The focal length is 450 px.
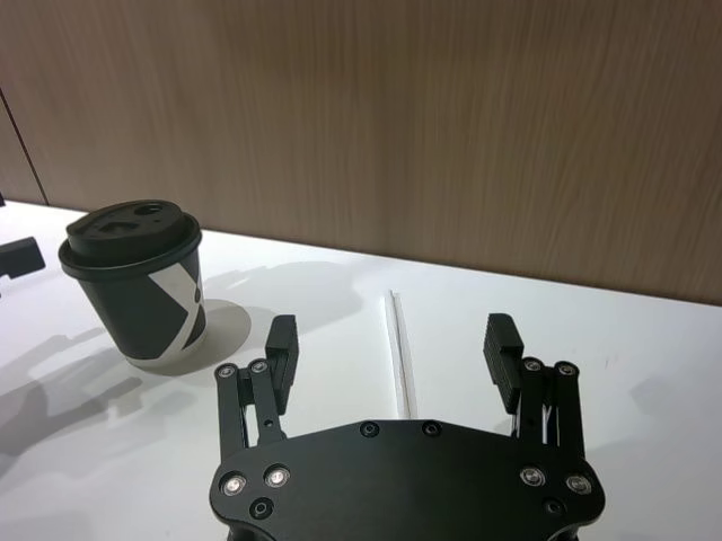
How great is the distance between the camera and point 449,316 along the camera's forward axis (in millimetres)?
382

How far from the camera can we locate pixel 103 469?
257 mm

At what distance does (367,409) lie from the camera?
300mm

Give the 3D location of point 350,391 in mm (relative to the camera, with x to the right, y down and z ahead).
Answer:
(-9, 86, 312)

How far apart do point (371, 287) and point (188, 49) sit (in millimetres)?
288

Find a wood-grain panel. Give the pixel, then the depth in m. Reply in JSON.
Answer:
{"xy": [451, 113], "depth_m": 0.369}

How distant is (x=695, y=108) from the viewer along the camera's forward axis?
0.312 m

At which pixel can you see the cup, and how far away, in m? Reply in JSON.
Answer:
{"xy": [137, 287], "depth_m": 0.281}

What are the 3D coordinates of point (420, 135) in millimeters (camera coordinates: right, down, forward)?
(50, -118, 387)

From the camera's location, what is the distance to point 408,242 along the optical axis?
44.2 cm

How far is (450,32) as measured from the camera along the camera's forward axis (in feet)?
1.116

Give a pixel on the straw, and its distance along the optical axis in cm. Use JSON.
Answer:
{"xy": [397, 351], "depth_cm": 34.3}

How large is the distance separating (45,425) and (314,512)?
0.269 meters

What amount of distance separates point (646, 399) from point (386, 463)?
0.283 metres

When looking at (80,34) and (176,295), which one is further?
(80,34)

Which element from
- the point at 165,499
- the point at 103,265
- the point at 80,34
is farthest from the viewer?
the point at 80,34

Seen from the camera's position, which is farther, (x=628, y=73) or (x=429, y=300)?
(x=429, y=300)

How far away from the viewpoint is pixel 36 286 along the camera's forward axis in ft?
1.363

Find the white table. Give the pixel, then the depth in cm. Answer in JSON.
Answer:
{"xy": [632, 339], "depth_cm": 35.5}

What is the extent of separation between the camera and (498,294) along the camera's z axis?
40.2cm

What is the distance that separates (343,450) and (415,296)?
11.59 inches
